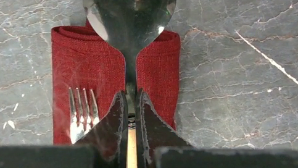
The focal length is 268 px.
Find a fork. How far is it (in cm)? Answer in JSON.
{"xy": [82, 116], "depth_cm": 20.2}
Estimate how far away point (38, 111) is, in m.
0.228
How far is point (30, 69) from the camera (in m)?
0.222
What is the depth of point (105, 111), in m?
0.197
